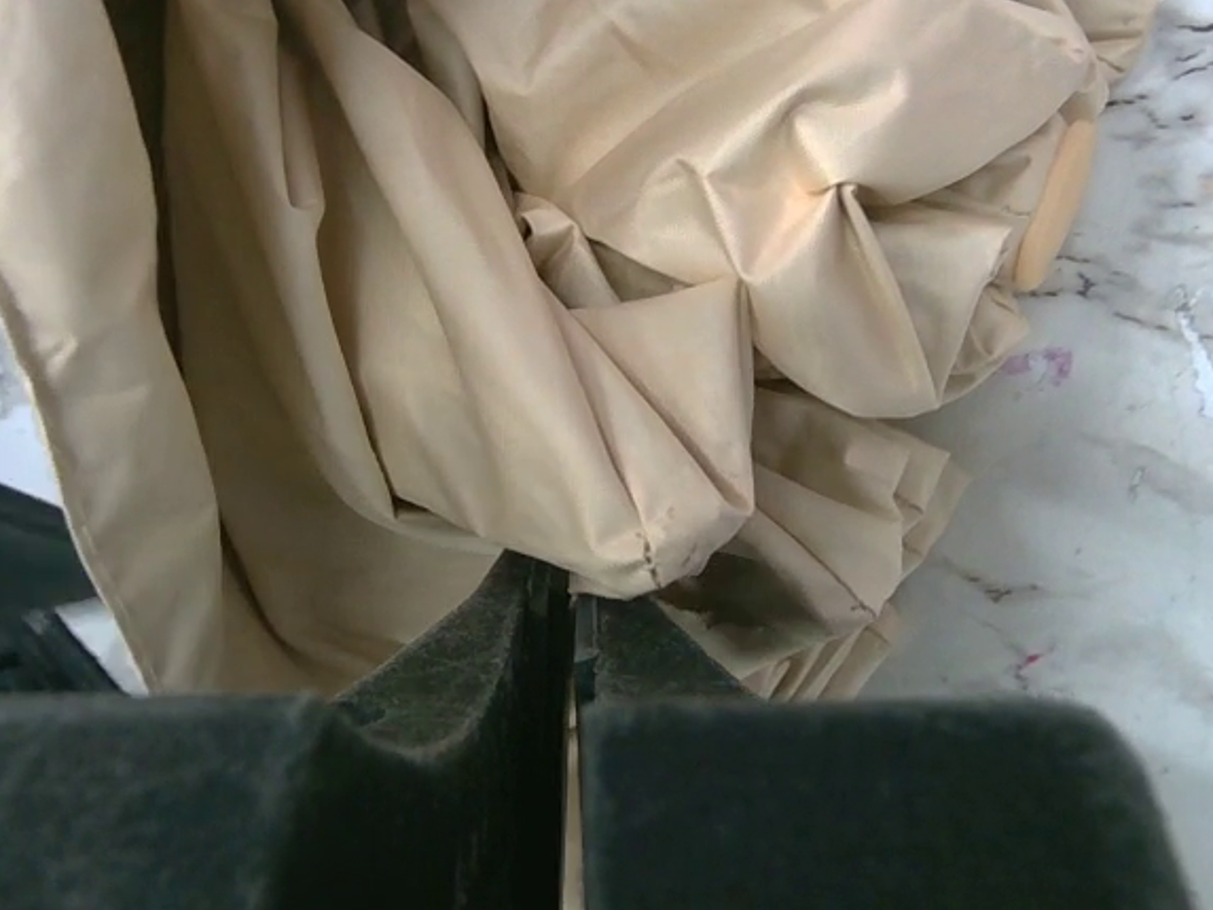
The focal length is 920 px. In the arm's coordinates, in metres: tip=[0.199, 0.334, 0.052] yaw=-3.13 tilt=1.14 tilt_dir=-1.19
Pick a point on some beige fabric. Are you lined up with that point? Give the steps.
Beige fabric: at (496, 219)
Where the gripper would land, going straight down: (578, 541)
Error right in the picture ≈ 0.022 m (measured in the arm's xy plane; from this camera angle, the point appears left of the landing spot)
Error up in the picture ≈ 0.037 m
Picture right, in the arm's axes = (cos(yaw), sin(yaw)) = (cos(-3.13), sin(-3.13)) = (-1.000, -0.012)
Picture up, in the arm's axes = (-sin(yaw), cos(yaw)) = (0.012, -1.000)
Move = error right * picture right + error up * picture up = 0.022 * (-1.000, -0.012) + 0.037 * (0.012, -1.000) = (-0.022, -0.037) m
Target = tip + move = (0.199, 0.334) + (-0.022, -0.037) = (0.177, 0.297) m
Distance to move = sqrt((-0.022)^2 + (-0.037)^2) = 0.043 m
Lined up (within 0.02 m)? 0.043 >= 0.02, so no
